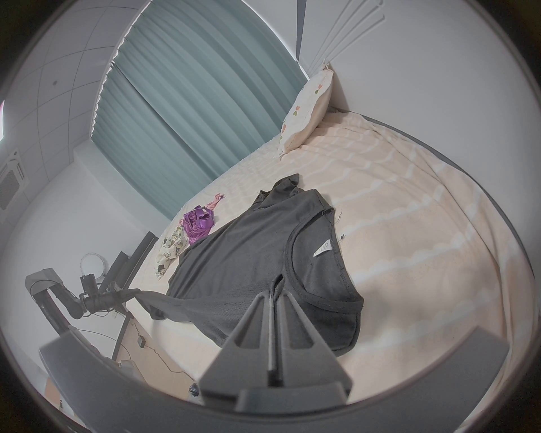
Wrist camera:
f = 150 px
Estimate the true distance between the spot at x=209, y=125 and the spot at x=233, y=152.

~429 mm

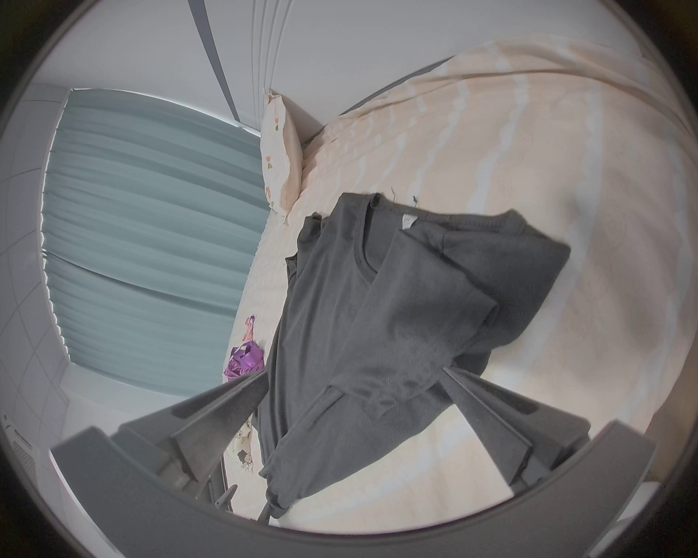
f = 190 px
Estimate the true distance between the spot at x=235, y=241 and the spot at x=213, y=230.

~208 mm

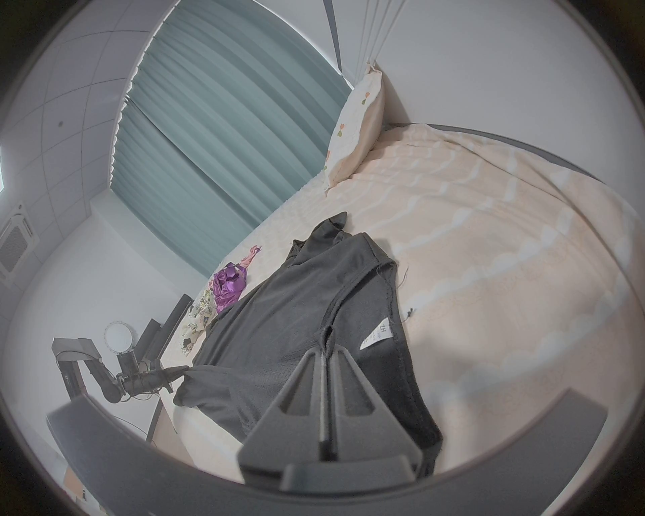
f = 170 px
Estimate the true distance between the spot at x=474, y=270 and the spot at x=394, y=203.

~183 mm

